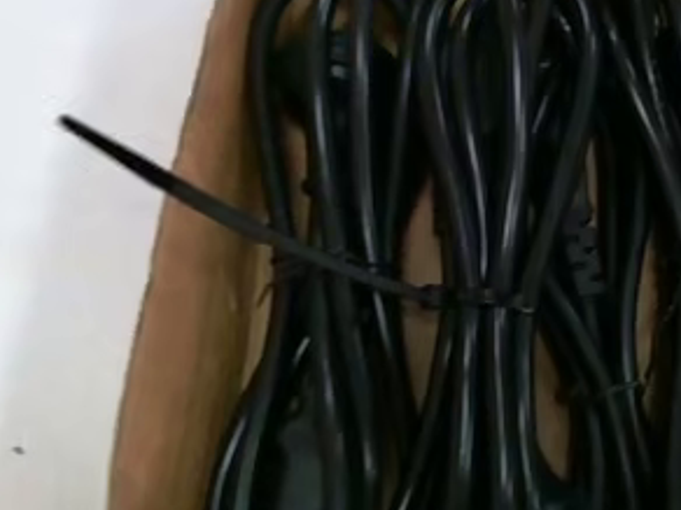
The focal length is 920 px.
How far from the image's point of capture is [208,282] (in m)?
0.240

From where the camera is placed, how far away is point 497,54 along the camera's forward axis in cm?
22.8

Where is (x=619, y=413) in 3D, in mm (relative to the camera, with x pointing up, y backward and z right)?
(-42, -237, 74)

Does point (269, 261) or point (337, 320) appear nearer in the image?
point (337, 320)

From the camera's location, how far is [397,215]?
9.71 inches

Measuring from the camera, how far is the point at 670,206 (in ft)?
0.782

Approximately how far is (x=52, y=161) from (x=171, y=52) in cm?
4.8

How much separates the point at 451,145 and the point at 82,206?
0.374 feet

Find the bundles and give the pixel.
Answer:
[537,350]

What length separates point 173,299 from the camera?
22.3cm

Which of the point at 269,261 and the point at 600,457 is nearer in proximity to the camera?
the point at 600,457

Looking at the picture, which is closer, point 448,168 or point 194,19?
point 448,168

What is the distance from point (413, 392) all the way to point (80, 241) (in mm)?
105

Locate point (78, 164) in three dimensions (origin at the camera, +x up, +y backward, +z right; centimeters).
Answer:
(2.7, -28.2, -7.5)

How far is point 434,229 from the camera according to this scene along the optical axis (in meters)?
0.235

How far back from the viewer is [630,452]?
9.19 inches

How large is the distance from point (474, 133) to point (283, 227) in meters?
0.057

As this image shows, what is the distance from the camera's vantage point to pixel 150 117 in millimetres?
285
